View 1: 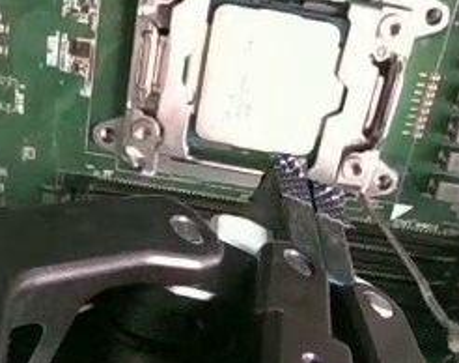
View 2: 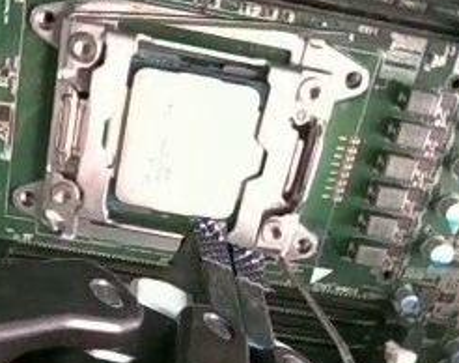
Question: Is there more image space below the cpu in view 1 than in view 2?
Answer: yes

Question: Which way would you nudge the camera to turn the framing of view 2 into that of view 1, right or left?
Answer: left

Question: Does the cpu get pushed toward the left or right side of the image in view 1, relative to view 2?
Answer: right

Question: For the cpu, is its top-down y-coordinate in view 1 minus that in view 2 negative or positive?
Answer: negative

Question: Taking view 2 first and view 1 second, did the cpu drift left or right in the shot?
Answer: right

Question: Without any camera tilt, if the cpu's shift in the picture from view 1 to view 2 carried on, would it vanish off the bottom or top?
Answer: bottom

